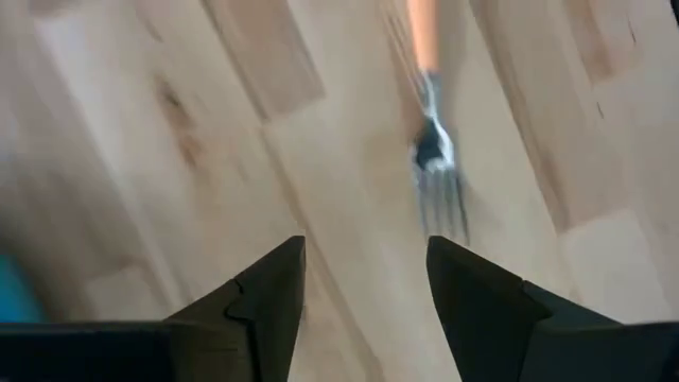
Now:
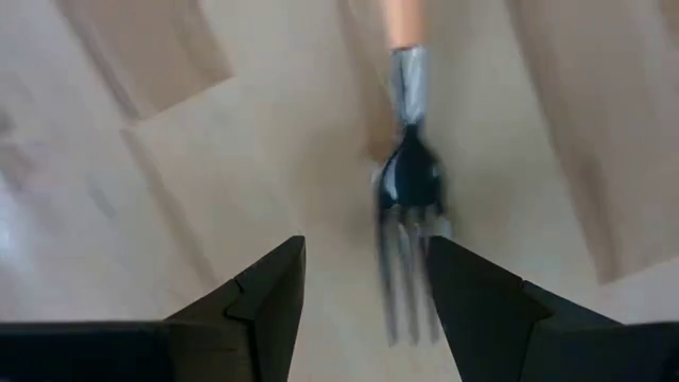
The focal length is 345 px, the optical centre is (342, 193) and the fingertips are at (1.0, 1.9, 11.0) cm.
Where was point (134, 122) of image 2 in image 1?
[264, 121]
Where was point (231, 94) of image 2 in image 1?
[325, 107]
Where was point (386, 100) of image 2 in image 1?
[418, 108]
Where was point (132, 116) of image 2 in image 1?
[263, 117]
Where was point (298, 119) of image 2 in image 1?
[364, 122]
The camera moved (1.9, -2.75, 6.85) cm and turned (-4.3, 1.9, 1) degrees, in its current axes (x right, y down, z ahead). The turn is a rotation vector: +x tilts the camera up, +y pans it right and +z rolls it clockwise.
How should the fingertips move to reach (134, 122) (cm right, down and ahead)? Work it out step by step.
Same point in image 1: (264, 121)
Lens distortion: small
Without the rotation = (264, 121) rotated by (4.3, -1.9, -1) degrees = (249, 94)
Parallax in x = 249 - 134 = 115 px
Pixels from centre = 249 - 342 = -93 px
Depth = (focal length * move right - pixels from centre * move ahead) / parallax = (345 * 1.9 - (-93) * 6.85) / 115 = (655.5 - (-637.05)) / 115 = 1292.55 / 115 = 11.2 cm
Right of the camera = (x - centre x) * depth / focal length = (134 - 342) * 11.2 / 345 = -6.8 cm
Down from the camera = (y - centre y) * depth / focal length = (122 - 193) * 11.2 / 345 = -2.3 cm
Offset = (right, down, depth) - fingertips = (-6.8, -2.3, 11.2) - (1.0, 1.9, 11.0) = (-7.8, -4.2, 0.2) cm
If I closed now, would that point be between the fingertips? no
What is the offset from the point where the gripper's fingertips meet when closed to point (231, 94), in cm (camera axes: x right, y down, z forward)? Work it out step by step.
Same point in image 1: (325, 107)
Lens distortion: small
Without the rotation = (325, 107) rotated by (4.3, -1.9, -1) degrees = (311, 79)
Parallax in x = 311 - 231 = 80 px
Pixels from centre = 311 - 342 = -31 px
Depth = (focal length * move right - pixels from centre * move ahead) / parallax = (345 * 1.9 - (-31) * 6.85) / 80 = (655.5 - (-212.35)) / 80 = 867.85 / 80 = 10.8 cm
Right of the camera = (x - centre x) * depth / focal length = (231 - 342) * 10.8 / 345 = -3.5 cm
Down from the camera = (y - centre y) * depth / focal length = (94 - 193) * 10.8 / 345 = -3.1 cm
Offset = (right, down, depth) - fingertips = (-3.5, -3.1, 10.8) - (1.0, 1.9, 11.0) = (-4.5, -5.0, -0.2) cm
If I closed now, would that point be between the fingertips? no
